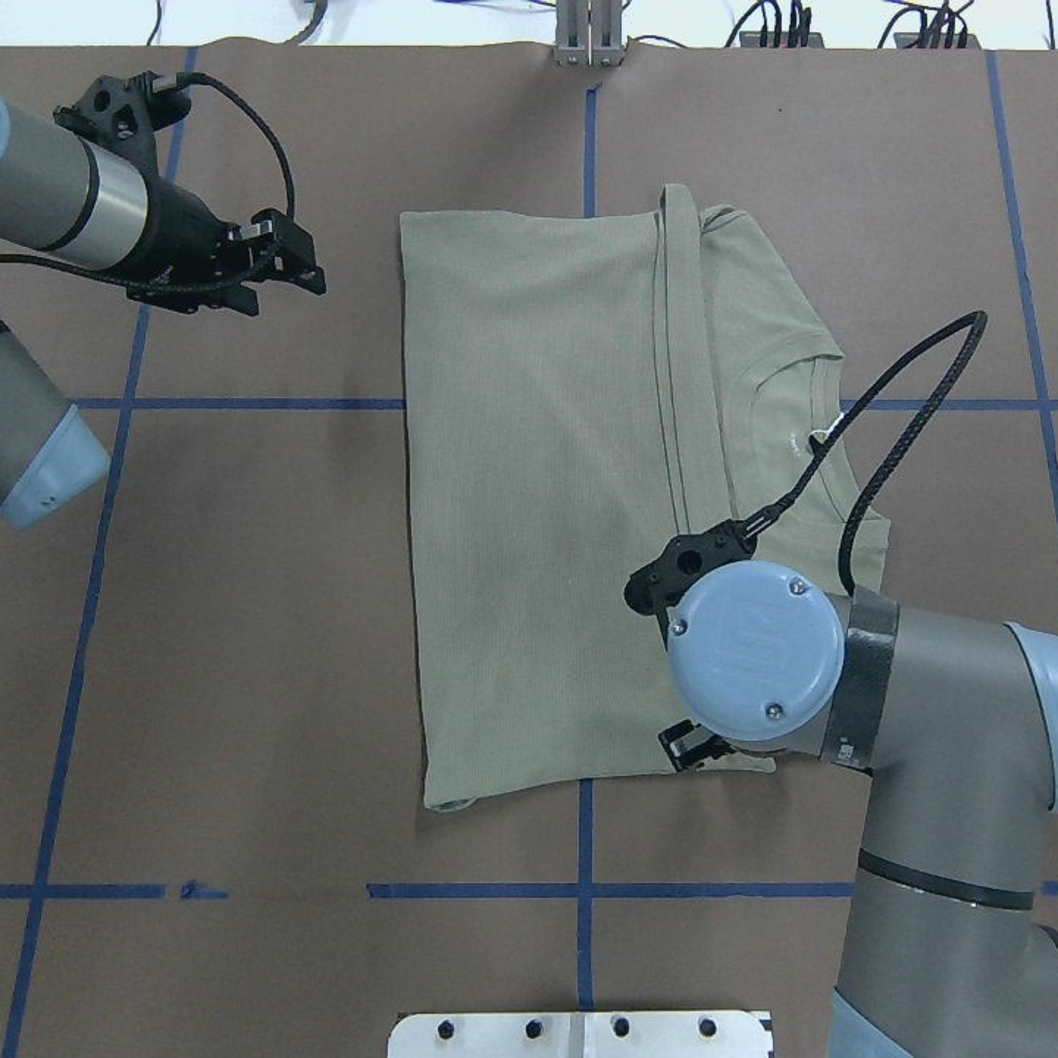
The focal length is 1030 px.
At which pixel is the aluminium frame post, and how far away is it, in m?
(588, 33), 0.991 m
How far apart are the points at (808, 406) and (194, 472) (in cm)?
52.7
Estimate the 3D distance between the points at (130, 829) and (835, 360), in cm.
68.6
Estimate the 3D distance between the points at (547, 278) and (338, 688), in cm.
40.1
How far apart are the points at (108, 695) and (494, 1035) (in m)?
0.393
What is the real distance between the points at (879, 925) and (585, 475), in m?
0.495
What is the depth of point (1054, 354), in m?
0.925
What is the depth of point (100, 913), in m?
0.748
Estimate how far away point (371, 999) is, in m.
0.732
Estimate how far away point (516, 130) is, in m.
1.008
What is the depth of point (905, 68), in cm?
103.4
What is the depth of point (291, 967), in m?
0.735
